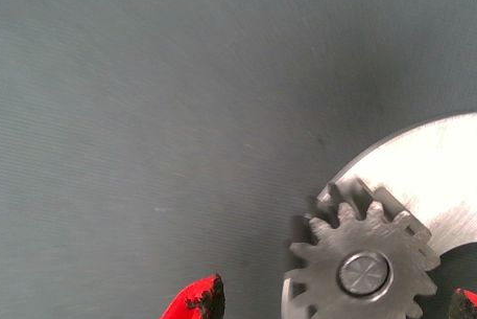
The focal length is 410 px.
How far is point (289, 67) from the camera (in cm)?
12.6
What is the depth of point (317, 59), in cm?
12.6
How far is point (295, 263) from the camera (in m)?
0.137
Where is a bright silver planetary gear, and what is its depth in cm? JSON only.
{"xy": [361, 278], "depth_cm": 12.9}
